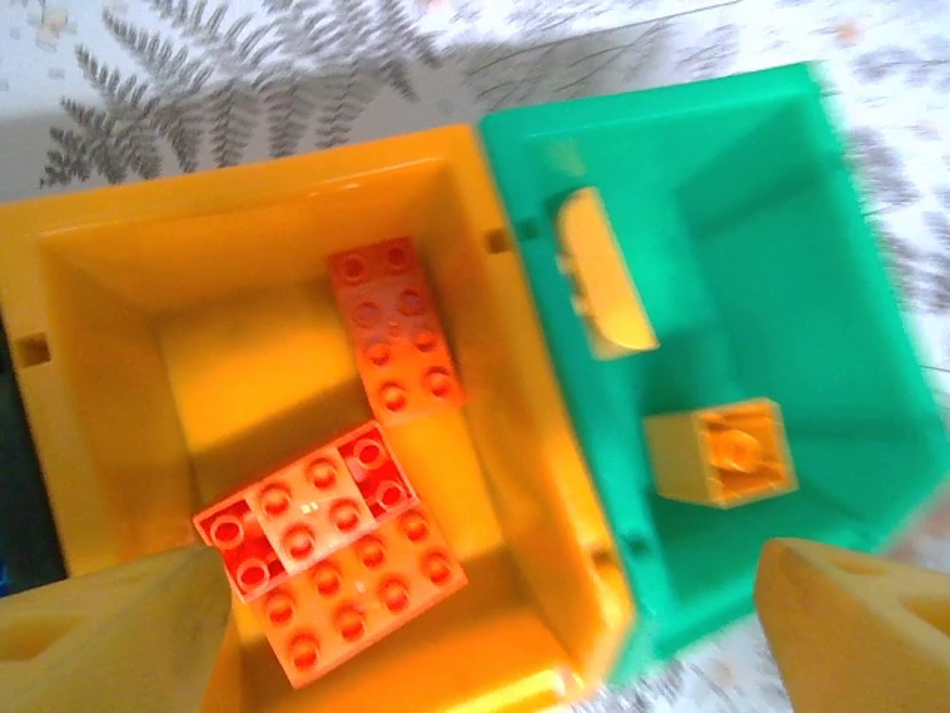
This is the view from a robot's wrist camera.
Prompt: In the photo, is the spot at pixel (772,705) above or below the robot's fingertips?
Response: below

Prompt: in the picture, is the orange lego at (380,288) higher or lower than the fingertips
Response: higher

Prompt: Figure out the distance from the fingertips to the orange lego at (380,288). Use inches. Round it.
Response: 5 inches

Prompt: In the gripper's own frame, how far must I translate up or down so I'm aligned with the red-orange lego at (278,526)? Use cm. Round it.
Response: 6 centimeters down

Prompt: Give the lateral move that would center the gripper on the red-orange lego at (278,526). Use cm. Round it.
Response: 7 centimeters left

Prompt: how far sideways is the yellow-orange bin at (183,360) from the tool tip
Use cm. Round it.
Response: 11 centimeters left

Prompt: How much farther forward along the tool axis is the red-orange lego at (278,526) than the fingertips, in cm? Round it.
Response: 7 centimeters

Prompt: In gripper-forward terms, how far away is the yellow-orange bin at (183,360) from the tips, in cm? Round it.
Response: 11 centimeters

